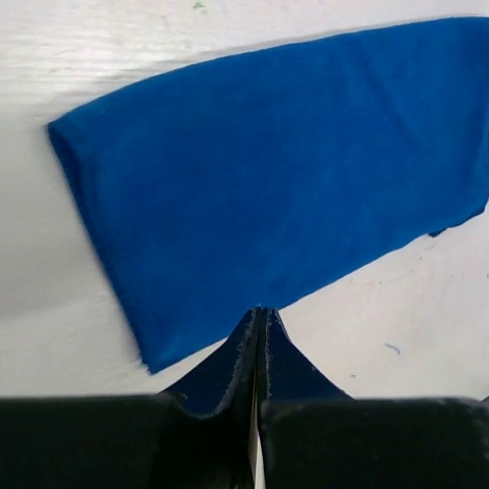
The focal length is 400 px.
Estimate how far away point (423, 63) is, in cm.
25.9
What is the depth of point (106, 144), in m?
0.17
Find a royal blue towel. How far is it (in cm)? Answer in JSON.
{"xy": [239, 180], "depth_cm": 20.7}
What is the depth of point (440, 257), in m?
0.33
